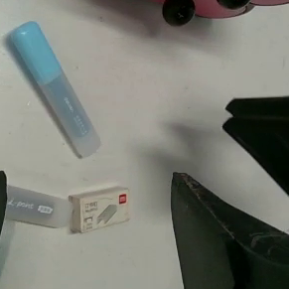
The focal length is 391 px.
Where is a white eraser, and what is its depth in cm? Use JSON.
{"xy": [100, 209], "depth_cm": 33.3}
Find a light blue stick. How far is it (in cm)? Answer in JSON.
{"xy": [54, 103], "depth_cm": 31.0}
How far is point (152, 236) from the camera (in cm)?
39.4
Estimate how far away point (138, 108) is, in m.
0.381
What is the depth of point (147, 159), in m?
0.389
